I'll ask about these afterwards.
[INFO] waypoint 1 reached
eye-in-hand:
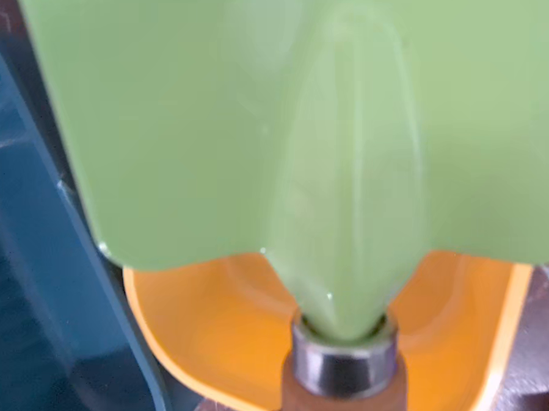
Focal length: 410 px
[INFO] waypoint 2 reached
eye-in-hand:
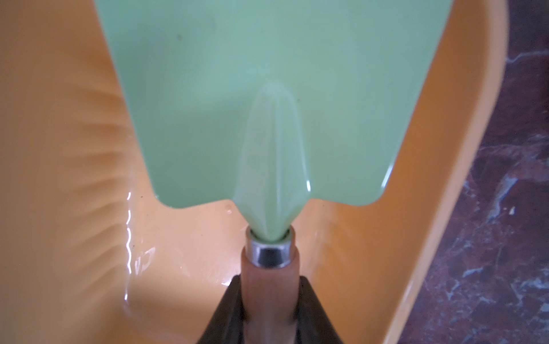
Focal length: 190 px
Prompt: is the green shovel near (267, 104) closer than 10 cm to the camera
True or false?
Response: true

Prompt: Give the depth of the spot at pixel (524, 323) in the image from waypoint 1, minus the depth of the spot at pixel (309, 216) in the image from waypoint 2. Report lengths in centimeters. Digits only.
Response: 5.6

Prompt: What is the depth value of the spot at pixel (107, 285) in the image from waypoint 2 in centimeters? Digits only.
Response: 13.1

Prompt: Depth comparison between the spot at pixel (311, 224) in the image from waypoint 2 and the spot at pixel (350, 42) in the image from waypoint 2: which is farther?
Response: spot at pixel (311, 224) in the image from waypoint 2

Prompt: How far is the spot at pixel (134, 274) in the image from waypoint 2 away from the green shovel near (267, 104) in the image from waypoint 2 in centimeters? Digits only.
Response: 15.8

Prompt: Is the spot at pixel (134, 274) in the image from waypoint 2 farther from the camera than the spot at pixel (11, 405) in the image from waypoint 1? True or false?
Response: false

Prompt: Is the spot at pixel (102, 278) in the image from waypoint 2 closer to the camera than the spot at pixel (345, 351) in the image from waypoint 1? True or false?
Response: false

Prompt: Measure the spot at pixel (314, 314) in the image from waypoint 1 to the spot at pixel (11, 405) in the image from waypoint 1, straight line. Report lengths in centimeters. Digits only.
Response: 30.7

